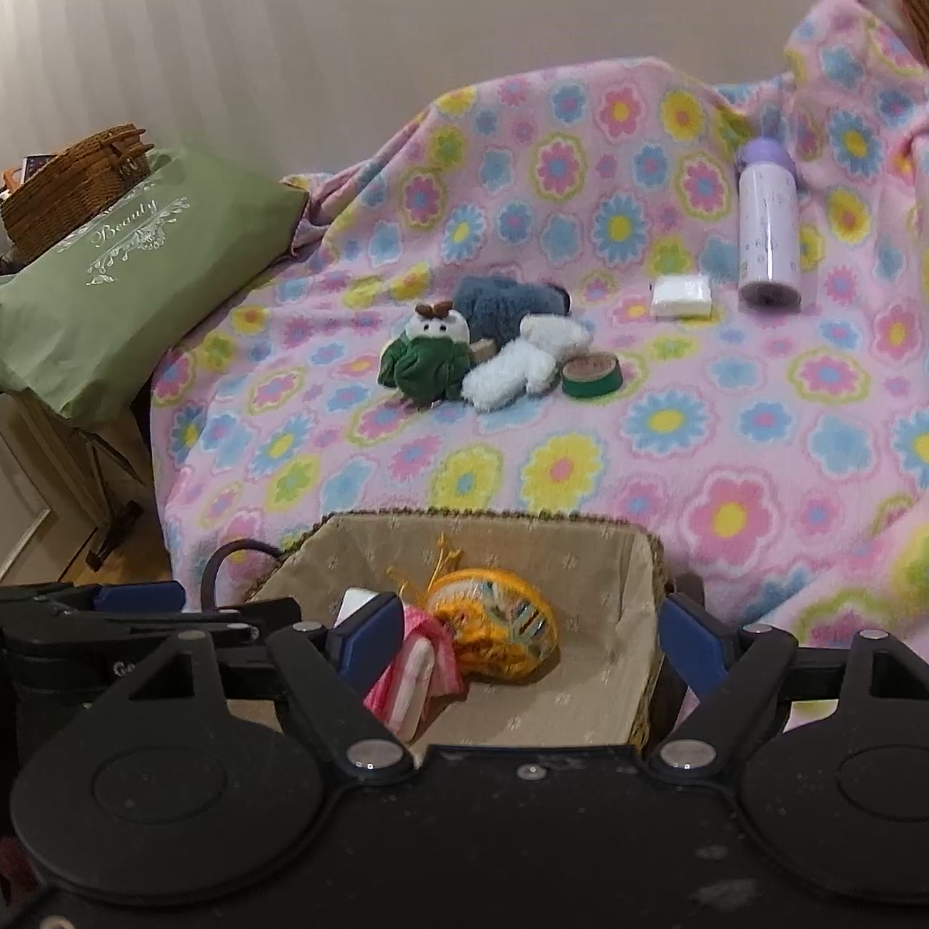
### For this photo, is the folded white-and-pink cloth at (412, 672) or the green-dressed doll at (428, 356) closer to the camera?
folded white-and-pink cloth

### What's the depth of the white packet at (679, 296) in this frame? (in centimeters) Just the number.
48

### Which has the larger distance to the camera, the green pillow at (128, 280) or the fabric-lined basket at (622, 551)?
green pillow

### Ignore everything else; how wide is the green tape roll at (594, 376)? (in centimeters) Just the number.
5

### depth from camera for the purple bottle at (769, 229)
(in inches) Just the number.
17

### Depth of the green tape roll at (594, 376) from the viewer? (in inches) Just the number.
16

